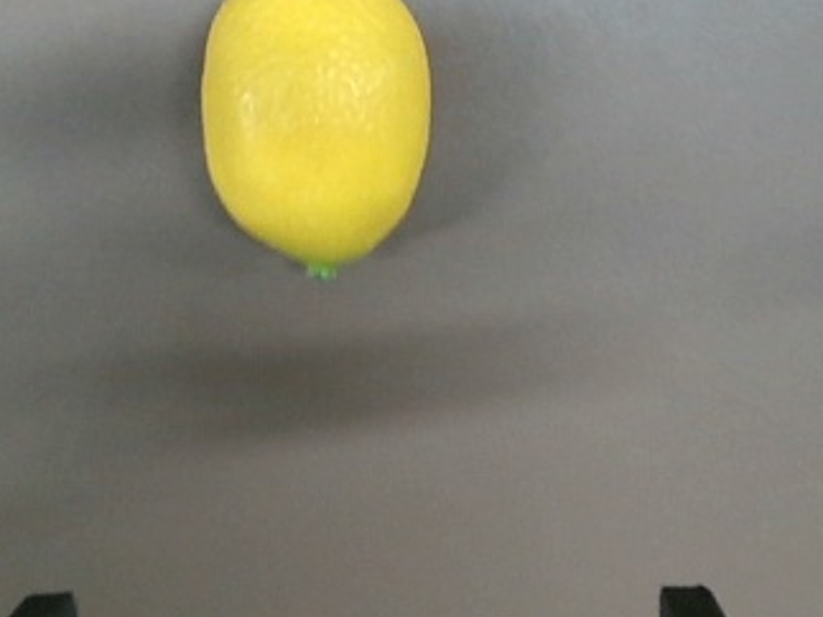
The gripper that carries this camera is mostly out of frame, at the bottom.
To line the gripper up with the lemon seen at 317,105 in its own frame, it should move 0.7 in left and 3.3 in up.
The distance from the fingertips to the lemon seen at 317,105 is 5.2 in.
